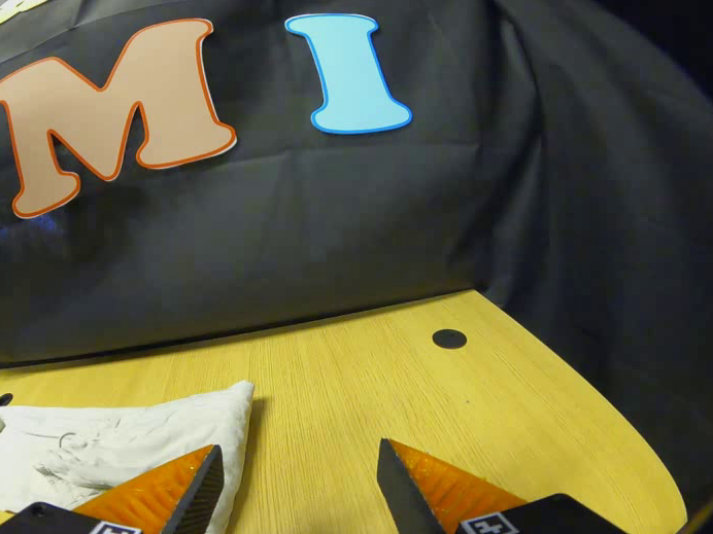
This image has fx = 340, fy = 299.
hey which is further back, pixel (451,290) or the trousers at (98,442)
Pixel (451,290)
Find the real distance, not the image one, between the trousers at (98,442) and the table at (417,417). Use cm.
~38.6 cm
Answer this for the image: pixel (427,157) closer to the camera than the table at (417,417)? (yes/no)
No
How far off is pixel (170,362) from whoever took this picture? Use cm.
~48.9 cm
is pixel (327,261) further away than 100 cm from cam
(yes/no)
No
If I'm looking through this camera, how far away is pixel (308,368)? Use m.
~0.454 m
